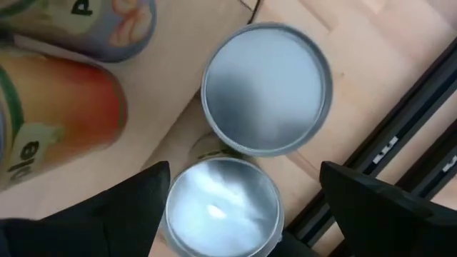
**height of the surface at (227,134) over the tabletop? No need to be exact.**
98 mm

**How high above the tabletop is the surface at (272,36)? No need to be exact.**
95 mm

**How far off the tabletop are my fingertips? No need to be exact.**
110 mm

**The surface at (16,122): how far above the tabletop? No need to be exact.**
138 mm

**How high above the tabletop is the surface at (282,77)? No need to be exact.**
96 mm

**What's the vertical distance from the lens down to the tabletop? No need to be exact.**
217 mm

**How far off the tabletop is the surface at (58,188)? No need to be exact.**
46 mm

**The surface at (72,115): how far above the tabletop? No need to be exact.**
109 mm

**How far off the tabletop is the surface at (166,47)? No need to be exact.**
47 mm

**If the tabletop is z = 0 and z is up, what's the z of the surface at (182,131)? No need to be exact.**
0 mm

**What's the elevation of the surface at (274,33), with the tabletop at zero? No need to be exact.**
95 mm

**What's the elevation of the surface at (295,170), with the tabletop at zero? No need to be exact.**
0 mm

